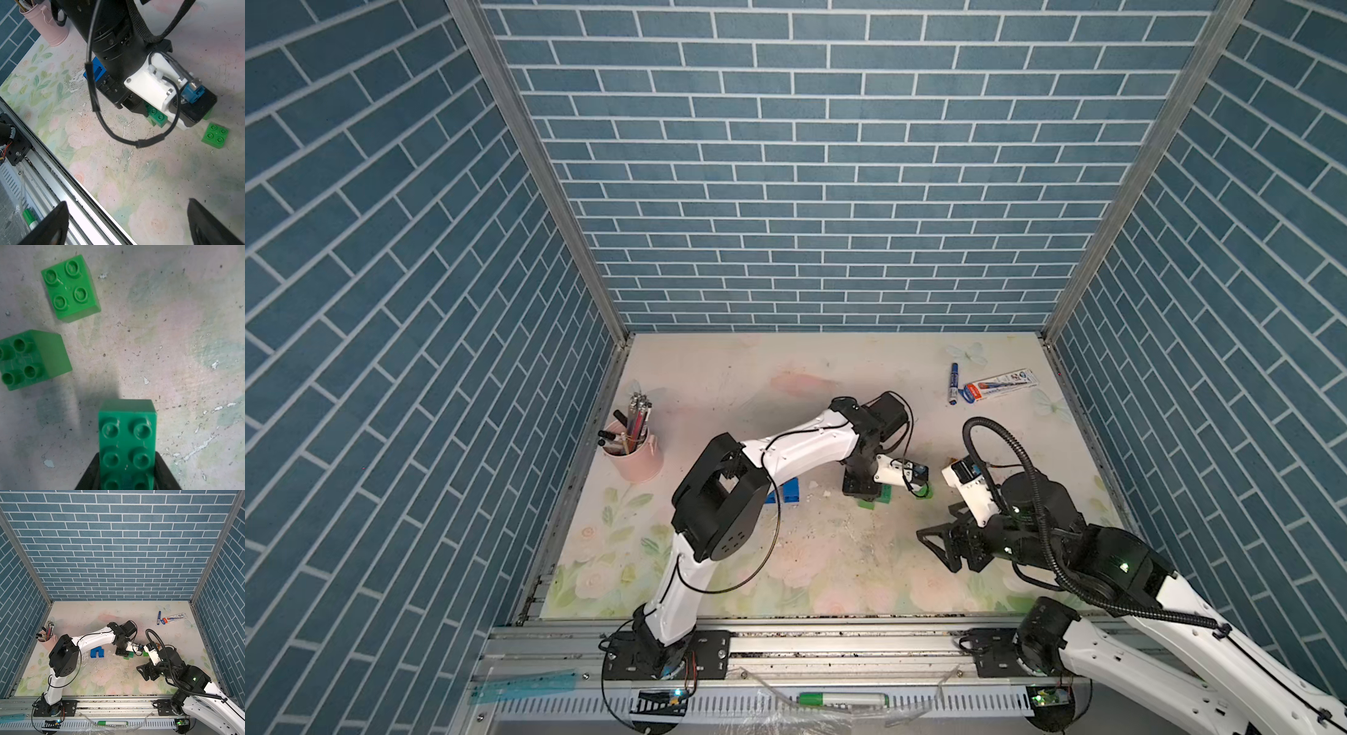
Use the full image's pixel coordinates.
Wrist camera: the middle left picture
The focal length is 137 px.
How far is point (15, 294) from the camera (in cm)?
11.4
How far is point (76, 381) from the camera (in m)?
0.13
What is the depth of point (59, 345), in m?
0.11
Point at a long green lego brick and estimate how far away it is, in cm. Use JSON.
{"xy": [127, 442], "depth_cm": 7.2}
